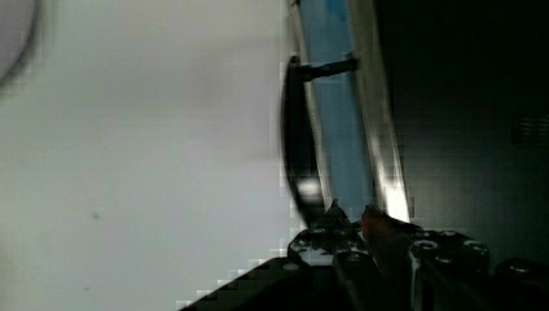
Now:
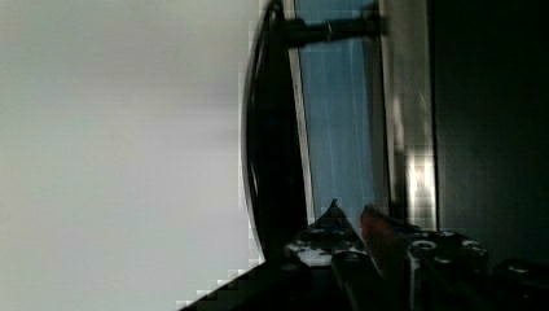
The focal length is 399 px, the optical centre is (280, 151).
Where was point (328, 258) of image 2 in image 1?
on the gripper
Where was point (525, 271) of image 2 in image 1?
on the gripper
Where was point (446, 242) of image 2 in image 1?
on the gripper
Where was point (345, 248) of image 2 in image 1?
on the gripper
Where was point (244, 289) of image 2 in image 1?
on the gripper
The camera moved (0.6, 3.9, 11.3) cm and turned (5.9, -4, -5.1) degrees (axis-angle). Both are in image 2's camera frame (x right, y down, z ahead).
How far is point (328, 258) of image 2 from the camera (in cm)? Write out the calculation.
Match in image 1: it moves with the camera, so can't triangulate
Depth by eye ~ 11.2 cm
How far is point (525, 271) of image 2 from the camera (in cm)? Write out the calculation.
Match in image 1: it moves with the camera, so can't triangulate
Depth by eye ~ 10.8 cm
